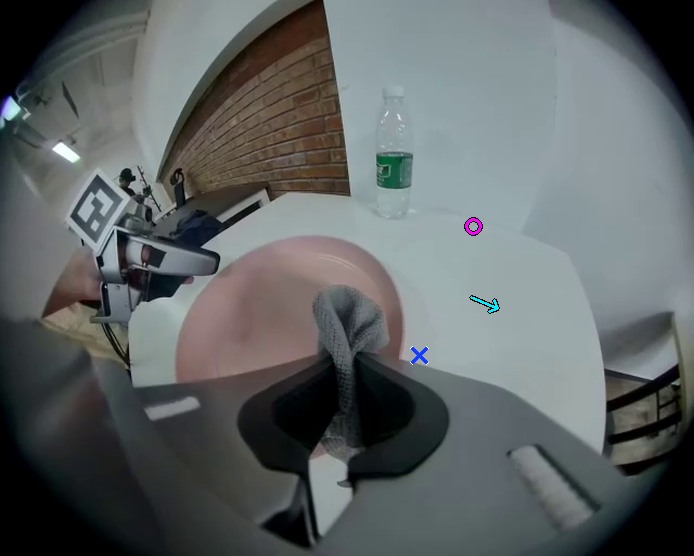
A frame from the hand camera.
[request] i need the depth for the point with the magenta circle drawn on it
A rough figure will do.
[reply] 0.26 m.
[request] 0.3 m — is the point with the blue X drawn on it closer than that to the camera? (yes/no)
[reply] Yes.
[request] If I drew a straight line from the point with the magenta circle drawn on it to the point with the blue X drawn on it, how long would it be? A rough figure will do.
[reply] 0.28 m.
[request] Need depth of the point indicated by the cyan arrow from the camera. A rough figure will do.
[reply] 0.15 m.
